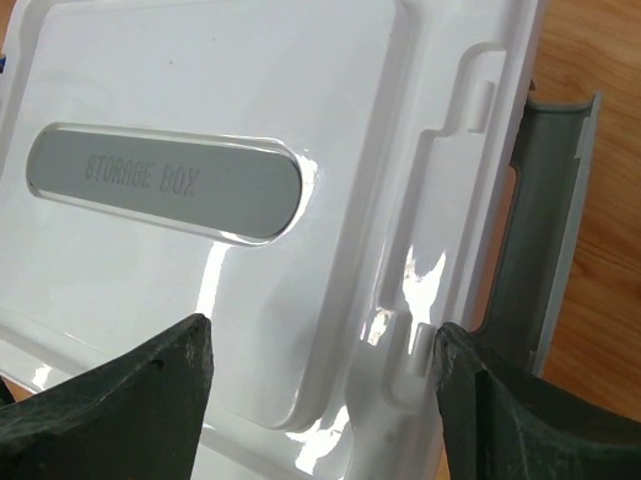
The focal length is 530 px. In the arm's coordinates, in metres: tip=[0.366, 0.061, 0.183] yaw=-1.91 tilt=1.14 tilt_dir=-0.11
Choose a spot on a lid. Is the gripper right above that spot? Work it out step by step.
Lid: pixel (244, 158)
Spot straight below the gripper: (344, 333)
Error right in the image: about -0.038 m
Error up in the image: about 0.064 m
Image right, in the arm's axes = (cos(yaw), sin(yaw)) = (cos(-1.91), sin(-1.91)) = (-0.333, -0.943)
Image up, in the arm's axes = (-sin(yaw), cos(yaw)) = (0.943, -0.333)
Move = error right * image right + error up * image up = -0.038 * (-0.333, -0.943) + 0.064 * (0.943, -0.333) = (0.073, 0.015) m
New position = tip + move = (0.366, 0.061) + (0.073, 0.015) = (0.439, 0.076) m
Length of the move = sqrt(0.073^2 + 0.015^2) = 0.075 m
Lined up (within 0.02 m)? 0.075 >= 0.02, so no
